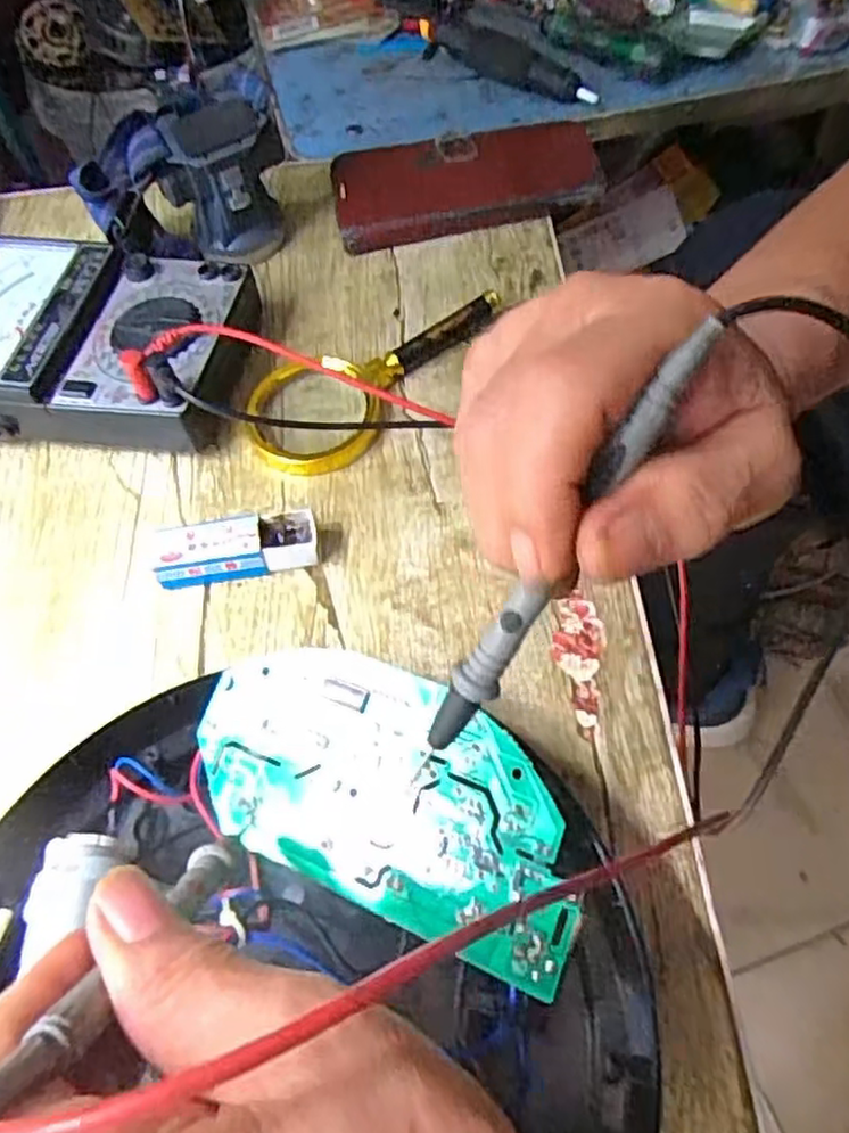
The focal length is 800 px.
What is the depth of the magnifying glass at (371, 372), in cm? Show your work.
Edge pixels: (245, 408), (489, 324)
Actual size ≈ 13.5 cm
Size in pixels = √((489 − 245)² + (408 − 324)²) = 258 px
Distance = focal length × actual size / size in pixels = 800 × 13.5 / 258 = 41.9 cm
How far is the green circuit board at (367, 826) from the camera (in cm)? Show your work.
Edge pixels: (201, 718), (582, 915)
Actual size ≈ 14.5 cm
Size in pixels = √((582 − 201)² + (915 − 718)²) = 429 px
Distance = focal length × actual size / size in pixels = 800 × 14.5 / 429 = 27.0 cm
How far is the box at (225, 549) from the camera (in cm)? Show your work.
Edge pixels: (152, 562), (317, 535)
Actual size ≈ 7.7 cm
Size in pixels = √((317 − 152)² + (562 − 535)²) = 167 px
Distance = focal length × actual size / size in pixels = 800 × 7.7 / 167 = 36.9 cm
